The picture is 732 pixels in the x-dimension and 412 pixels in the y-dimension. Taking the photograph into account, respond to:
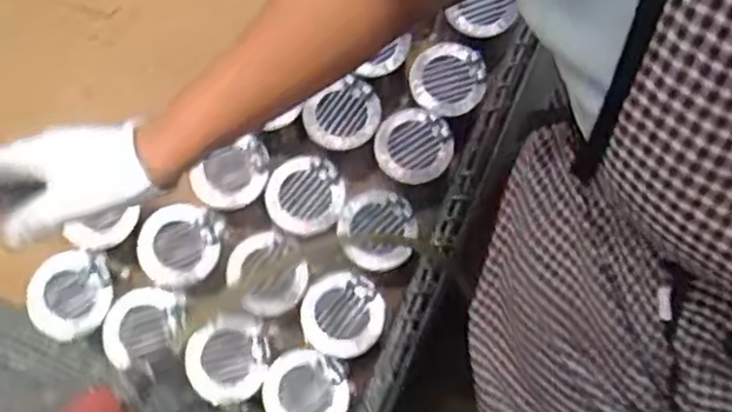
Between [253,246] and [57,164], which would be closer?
[57,164]

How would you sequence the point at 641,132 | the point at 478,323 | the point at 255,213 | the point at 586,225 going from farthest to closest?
1. the point at 255,213
2. the point at 478,323
3. the point at 586,225
4. the point at 641,132

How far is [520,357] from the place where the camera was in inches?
22.01

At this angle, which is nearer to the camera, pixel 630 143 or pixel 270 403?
pixel 630 143

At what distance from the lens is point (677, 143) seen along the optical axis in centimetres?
30.2

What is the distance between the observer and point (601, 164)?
1.130 feet

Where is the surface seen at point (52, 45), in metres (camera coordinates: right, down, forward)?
(-0.428, -0.219, 1.053)

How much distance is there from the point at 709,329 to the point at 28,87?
92.6cm

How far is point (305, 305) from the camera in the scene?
84.1cm

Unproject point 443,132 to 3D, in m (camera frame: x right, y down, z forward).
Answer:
(0.088, -0.084, 0.877)

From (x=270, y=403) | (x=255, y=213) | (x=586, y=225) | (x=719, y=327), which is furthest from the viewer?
(x=255, y=213)

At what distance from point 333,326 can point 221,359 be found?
0.12 m

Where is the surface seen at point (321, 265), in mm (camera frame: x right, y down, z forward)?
(-49, 66, 853)

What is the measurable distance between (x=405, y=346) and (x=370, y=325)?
0.391ft

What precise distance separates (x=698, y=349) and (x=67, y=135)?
1.363 ft

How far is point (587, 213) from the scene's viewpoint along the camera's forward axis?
0.49m

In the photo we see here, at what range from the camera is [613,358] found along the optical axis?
500 mm

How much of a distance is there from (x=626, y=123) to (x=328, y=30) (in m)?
0.24

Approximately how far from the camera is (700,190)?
30.7 centimetres

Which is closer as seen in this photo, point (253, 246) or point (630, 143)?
point (630, 143)

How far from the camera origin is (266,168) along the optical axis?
88.1 centimetres

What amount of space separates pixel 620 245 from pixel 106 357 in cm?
58.8

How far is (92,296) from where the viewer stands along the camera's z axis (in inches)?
32.92
